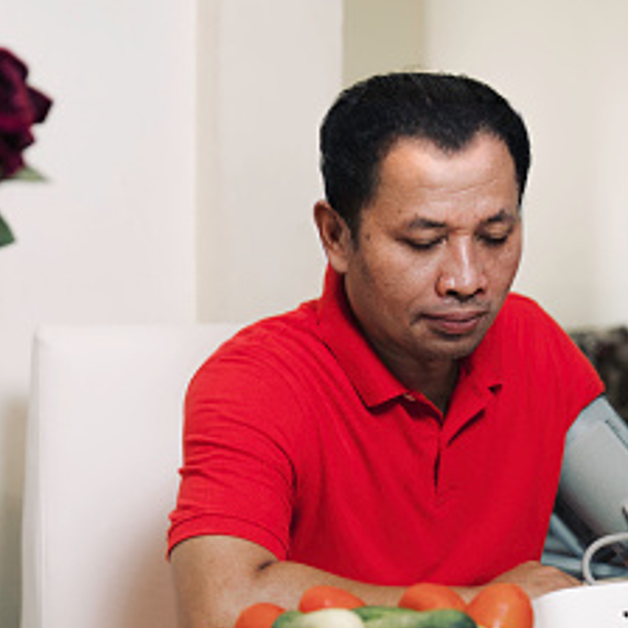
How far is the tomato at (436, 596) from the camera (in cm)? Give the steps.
Edge pixels: (398, 603), (466, 603)
Real size ≈ 4.4 cm
Size in pixels = 466 − 398 = 68 px
Focal length ≈ 1620 px
Distance = focal length × real size / size in pixels = 1620 × 4.4 / 68 = 104.8 cm
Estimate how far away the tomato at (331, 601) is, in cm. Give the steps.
Edge pixels: (297, 608), (364, 603)
Real size ≈ 4.4 cm
Size in pixels = √((364 − 297)² + (608 − 603)²) = 67 px
Distance = focal length × real size / size in pixels = 1620 × 4.4 / 67 = 106.4 cm
